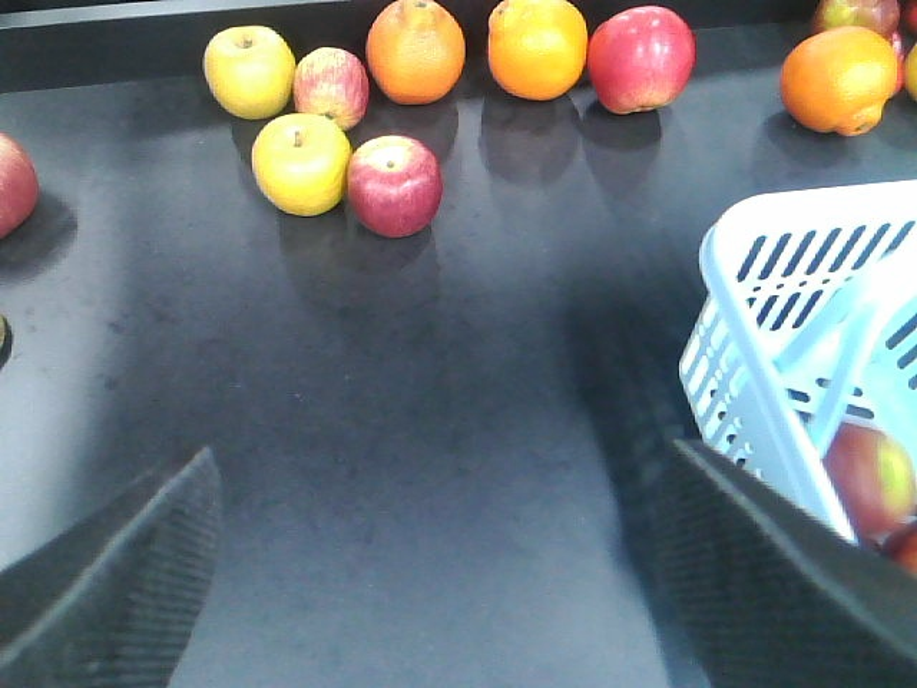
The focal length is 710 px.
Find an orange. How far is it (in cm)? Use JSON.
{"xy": [416, 42], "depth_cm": 62.8}
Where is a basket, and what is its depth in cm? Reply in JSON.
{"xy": [800, 347], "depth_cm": 34.0}
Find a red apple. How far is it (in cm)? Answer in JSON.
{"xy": [641, 56], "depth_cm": 61.3}
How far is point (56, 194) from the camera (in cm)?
61.5
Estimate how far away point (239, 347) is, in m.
0.53
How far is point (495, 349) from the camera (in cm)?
53.1
